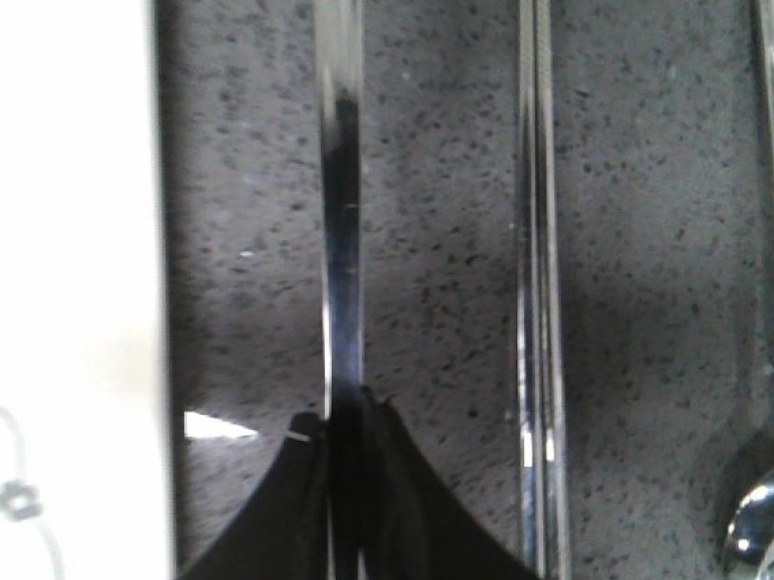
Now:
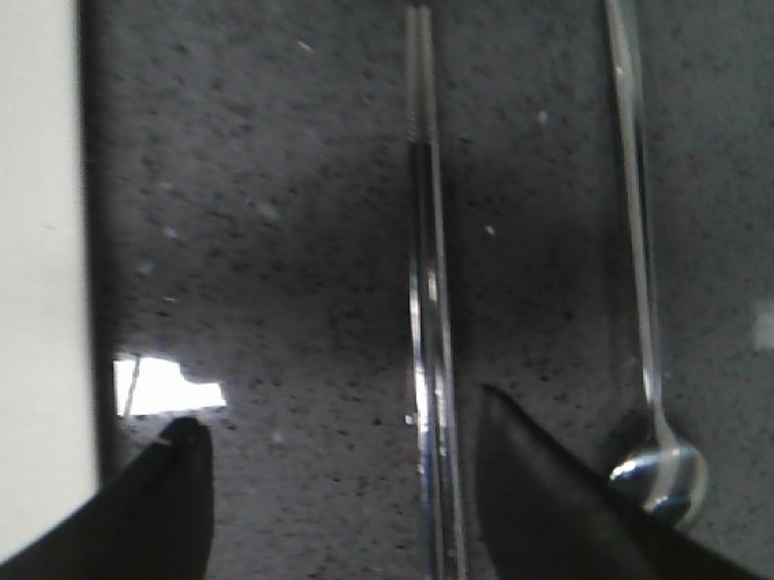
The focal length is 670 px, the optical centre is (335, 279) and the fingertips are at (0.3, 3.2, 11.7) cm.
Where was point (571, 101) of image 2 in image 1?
[707, 57]
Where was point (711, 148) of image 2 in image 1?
out of view
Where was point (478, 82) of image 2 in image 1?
[600, 27]
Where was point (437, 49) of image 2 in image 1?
out of view
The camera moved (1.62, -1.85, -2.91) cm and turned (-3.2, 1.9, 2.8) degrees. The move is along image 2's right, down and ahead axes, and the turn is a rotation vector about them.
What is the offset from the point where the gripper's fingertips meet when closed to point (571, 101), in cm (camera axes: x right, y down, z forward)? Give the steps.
Same point in image 1: (707, 57)
Lens distortion: small
Corrected for the turn = (707, 57) rotated by (3.2, -1.9, -2.8) degrees = (674, 1)
Shift in x = 674 − 571 = 103 px
Pixels from centre = 674 − 335 = 339 px
Depth = (focal length × move right − pixels from centre × move ahead) ÷ shift = (670 × 1.62 − 339 × (-2.91)) ÷ 103 = (1085.4 − (-986.49)) ÷ 103 = 2071.89 ÷ 103 = 20.1 cm
Right of the camera = (x − centre x) × depth ÷ focal length = (571 − 335) × 20.1 ÷ 670 = 7.1 cm
Down from the camera = (y − centre y) × depth ÷ focal length = (101 − 279) × 20.1 ÷ 670 = -5.3 cm
Offset = (right, down, depth) − fingertips = (7.1, -5.3, 20.1) − (0.3, 3.2, 11.7) = (6.8, -8.5, 8.4) cm
Would closing now pinch that exact spot? no
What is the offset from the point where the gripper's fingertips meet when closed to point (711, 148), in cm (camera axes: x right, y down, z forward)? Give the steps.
Same point in image 1: out of view, so can't triangulate
Estimated depth ≈ 21.1 cm
Right of the camera = (x − centre x) × depth ÷ focal length = (711 − 335) × 21.1 ÷ 670 = 11.8 cm
Down from the camera = (y − centre y) × depth ÷ focal length = (148 − 279) × 21.1 ÷ 670 = -4.1 cm
Offset = (right, down, depth) − fingertips = (11.8, -4.1, 21.1) − (0.3, 3.2, 11.7) = (11.5, -7.3, 9.4) cm
Would closing now pinch that exact spot? no
